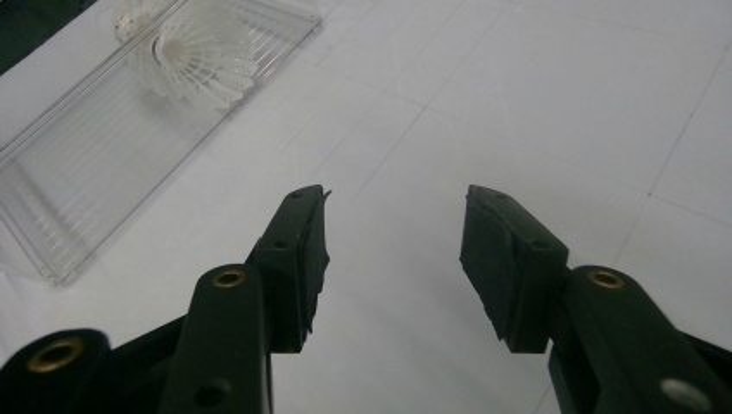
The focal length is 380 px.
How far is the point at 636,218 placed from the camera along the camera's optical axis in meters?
0.168

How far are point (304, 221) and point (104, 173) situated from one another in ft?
0.798

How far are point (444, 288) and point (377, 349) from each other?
41 millimetres

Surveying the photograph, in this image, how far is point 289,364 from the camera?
0.171 meters

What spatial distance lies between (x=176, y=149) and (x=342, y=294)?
16.1 cm

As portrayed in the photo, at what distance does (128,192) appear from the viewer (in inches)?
9.70

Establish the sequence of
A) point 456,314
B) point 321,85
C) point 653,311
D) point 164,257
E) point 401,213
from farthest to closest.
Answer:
point 321,85 > point 164,257 > point 401,213 > point 456,314 > point 653,311

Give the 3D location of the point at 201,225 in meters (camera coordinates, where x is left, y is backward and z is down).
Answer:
(0.097, -0.221, 0.011)

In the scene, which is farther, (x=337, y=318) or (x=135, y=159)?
(x=135, y=159)

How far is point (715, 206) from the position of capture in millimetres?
163

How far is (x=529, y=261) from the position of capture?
7.4 cm

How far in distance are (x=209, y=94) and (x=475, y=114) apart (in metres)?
0.183

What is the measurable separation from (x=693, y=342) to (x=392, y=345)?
11.8 centimetres

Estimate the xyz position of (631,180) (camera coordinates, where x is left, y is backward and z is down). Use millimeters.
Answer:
(-126, -176, -13)

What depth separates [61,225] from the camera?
0.805 ft

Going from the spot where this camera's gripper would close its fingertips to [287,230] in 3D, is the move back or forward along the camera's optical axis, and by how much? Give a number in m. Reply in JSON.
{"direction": "back", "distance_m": 0.029}

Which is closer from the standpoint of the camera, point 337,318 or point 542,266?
point 542,266

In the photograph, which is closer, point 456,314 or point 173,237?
point 456,314

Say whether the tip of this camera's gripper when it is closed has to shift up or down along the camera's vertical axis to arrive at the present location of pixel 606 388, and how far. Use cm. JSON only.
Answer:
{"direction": "down", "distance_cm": 1.9}

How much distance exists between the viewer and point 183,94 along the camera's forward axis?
0.899 ft

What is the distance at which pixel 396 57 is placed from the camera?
0.822ft

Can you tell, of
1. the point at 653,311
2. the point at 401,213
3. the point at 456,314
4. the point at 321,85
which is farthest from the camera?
the point at 321,85

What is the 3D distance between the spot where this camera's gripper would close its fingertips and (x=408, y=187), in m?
0.092

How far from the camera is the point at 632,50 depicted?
21.1cm

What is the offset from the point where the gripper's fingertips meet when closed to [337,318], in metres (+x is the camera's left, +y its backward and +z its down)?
(0.022, -0.064, 0.046)

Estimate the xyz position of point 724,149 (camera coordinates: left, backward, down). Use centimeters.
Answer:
(-16.7, -17.4, -2.7)

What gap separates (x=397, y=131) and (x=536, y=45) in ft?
0.335
